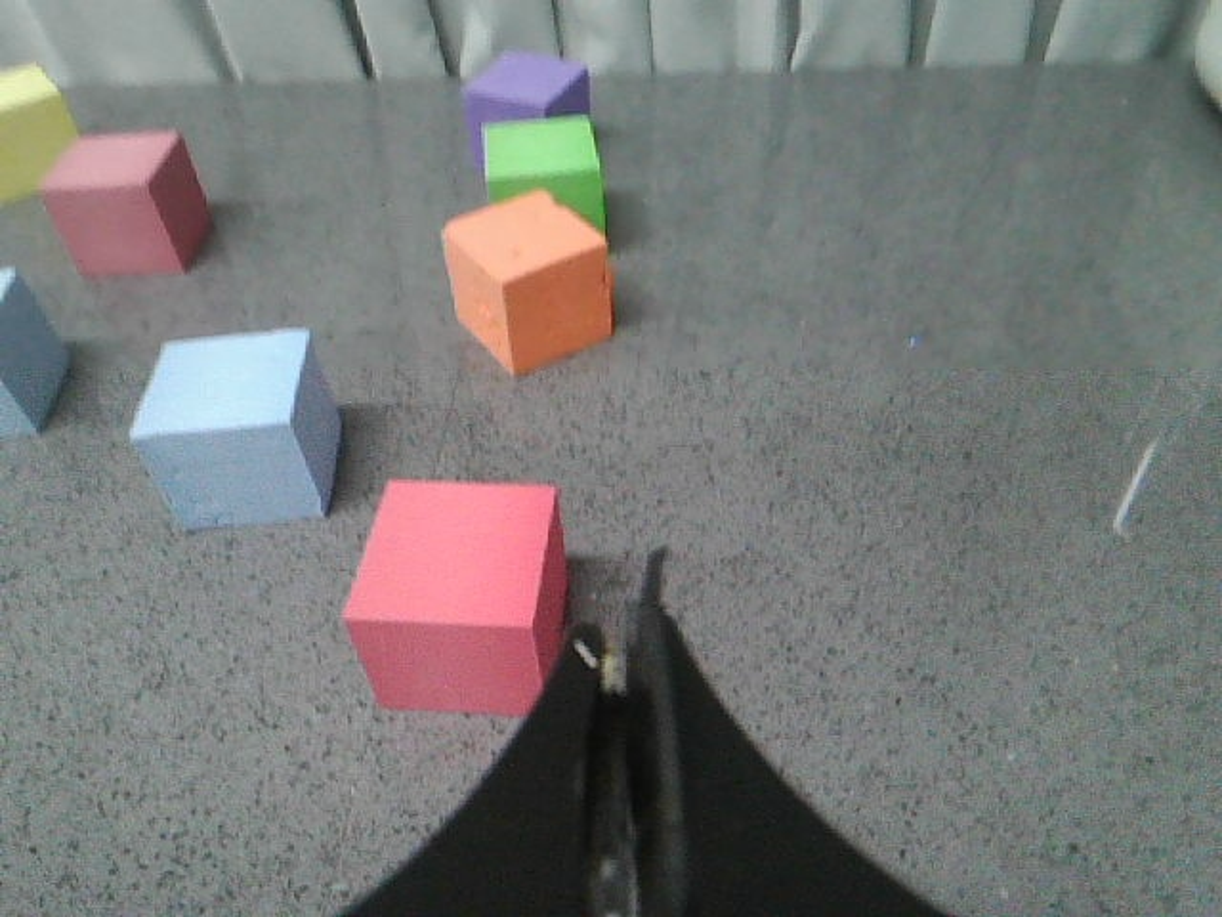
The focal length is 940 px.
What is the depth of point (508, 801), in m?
0.076
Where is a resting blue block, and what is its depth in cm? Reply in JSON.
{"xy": [31, 352], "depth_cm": 45.4}
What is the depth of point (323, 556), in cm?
39.3
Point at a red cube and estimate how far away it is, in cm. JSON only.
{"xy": [125, 201], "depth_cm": 51.3}
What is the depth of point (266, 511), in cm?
40.3
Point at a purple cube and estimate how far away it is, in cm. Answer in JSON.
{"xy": [524, 85], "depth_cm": 58.2}
